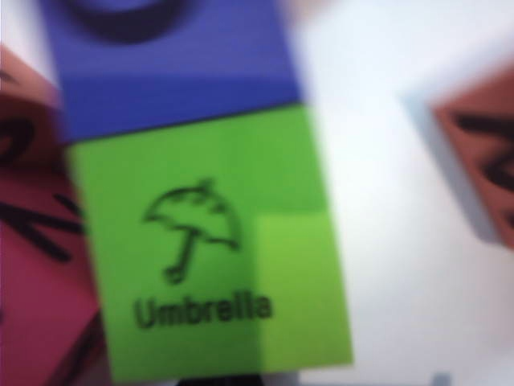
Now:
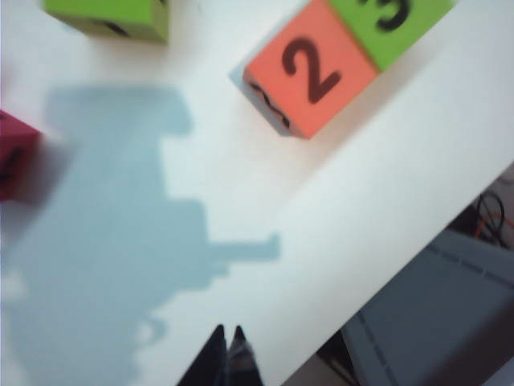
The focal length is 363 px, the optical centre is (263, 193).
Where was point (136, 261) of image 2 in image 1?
out of view
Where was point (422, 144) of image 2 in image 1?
out of view
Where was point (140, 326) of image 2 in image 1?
out of view
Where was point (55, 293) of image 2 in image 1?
out of view
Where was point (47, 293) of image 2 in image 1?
out of view
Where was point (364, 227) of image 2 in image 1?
out of view
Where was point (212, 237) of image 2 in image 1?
out of view
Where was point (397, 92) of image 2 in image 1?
out of view
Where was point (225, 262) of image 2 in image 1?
out of view
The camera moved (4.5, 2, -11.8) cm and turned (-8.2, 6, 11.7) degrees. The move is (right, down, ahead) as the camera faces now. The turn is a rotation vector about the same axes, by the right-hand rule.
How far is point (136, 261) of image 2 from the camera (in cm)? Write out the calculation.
Match in image 1: out of view, so can't triangulate
Depth by eye: about 25.4 cm
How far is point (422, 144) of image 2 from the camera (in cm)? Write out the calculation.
Match in image 1: out of view, so can't triangulate
Depth by eye: about 25.1 cm
